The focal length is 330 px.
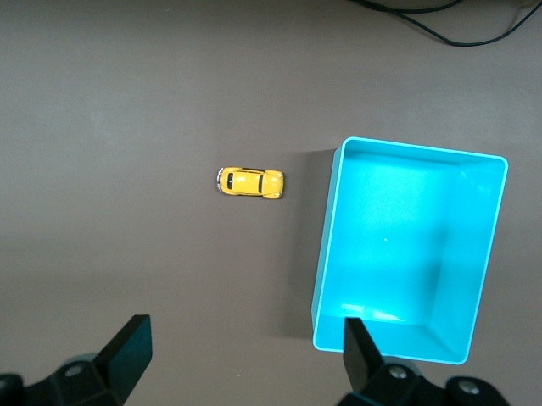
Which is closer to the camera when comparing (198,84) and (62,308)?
(198,84)

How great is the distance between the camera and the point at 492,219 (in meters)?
0.475

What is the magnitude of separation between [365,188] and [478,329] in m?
0.342

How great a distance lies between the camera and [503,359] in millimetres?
606

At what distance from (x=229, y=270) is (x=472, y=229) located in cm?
40.7

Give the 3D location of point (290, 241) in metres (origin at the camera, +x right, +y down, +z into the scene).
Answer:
(0.035, 0.069, 0.579)

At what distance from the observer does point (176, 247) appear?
1.899 feet

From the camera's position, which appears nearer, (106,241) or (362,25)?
(362,25)

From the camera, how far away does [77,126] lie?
1.821 ft

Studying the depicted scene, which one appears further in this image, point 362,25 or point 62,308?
point 62,308

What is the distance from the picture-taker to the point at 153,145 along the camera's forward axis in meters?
0.559

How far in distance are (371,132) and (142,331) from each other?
0.509m

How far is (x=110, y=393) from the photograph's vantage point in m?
0.093

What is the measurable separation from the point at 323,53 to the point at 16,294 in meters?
0.685

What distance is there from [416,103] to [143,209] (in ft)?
1.652

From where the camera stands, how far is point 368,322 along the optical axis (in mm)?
585

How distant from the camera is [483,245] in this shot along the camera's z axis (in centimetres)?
48.6

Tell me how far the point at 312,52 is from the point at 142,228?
0.419m

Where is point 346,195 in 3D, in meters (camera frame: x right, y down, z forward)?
(0.131, -0.013, 0.570)

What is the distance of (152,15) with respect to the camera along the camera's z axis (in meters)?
0.537

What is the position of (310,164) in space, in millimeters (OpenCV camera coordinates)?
(69, -66, 565)
